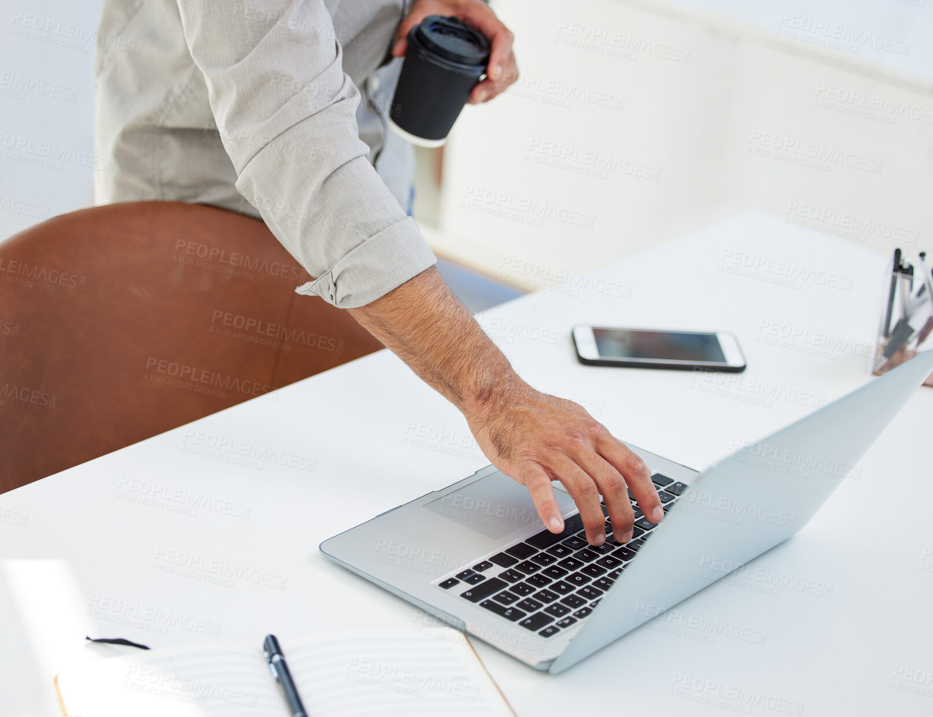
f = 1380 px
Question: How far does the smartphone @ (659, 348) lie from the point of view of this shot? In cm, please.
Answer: 124

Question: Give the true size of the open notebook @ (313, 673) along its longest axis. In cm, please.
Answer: 25

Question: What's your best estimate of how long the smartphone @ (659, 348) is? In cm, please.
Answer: 15

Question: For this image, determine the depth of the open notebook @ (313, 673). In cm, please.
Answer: 82

